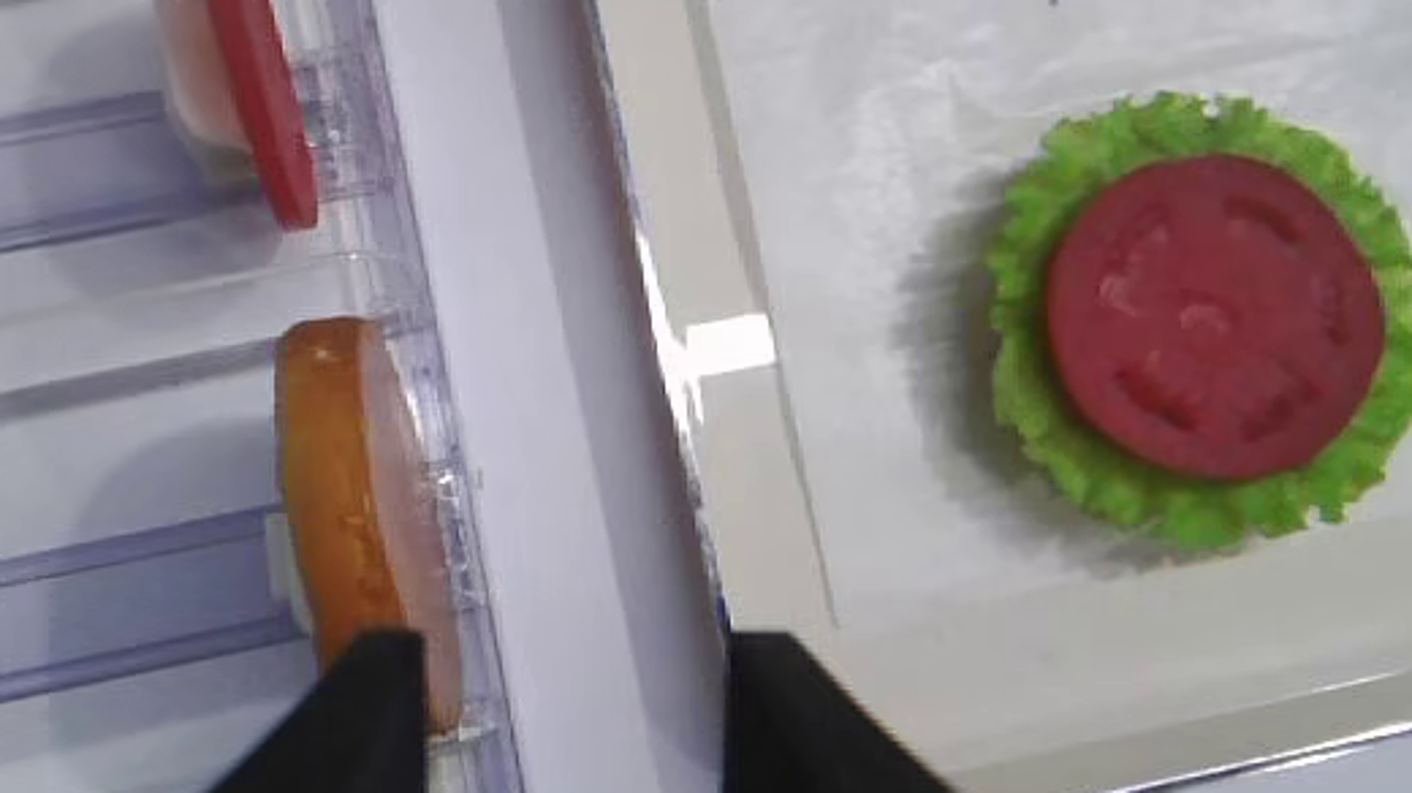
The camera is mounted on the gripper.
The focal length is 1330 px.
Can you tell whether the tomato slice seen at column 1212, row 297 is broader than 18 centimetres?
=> No.
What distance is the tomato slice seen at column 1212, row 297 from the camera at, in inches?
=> 12.9 inches.
